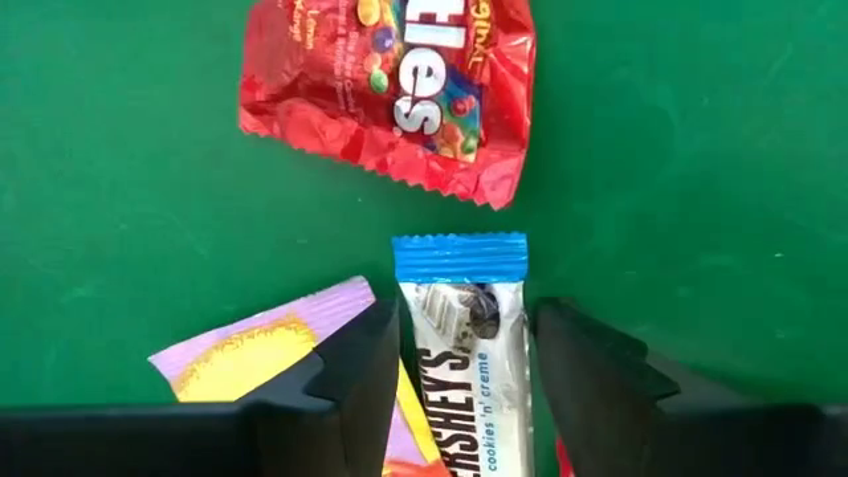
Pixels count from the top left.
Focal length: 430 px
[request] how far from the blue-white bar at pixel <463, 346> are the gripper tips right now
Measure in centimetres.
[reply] My estimate: 1.1 cm.
